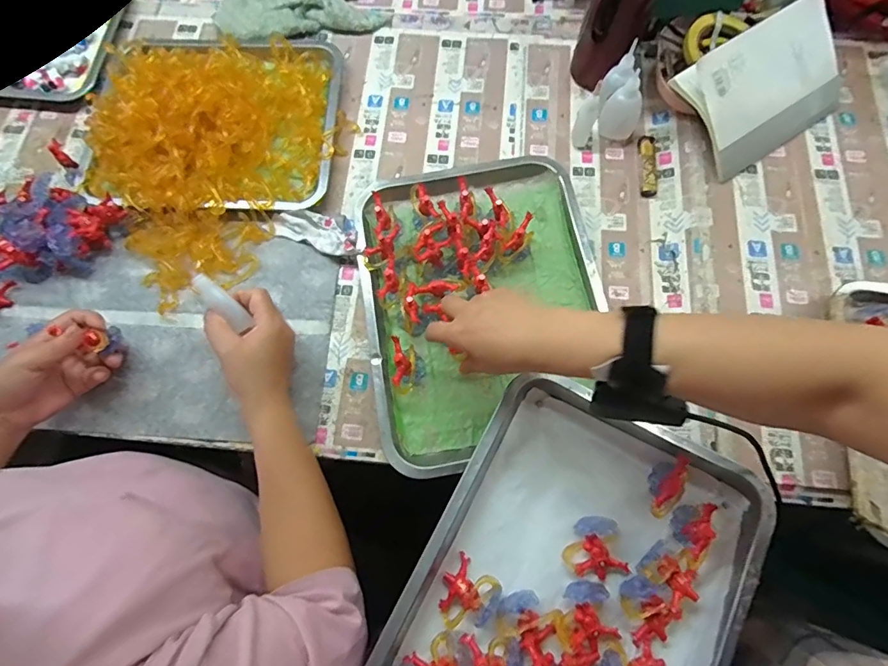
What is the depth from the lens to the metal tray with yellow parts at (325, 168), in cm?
58.0
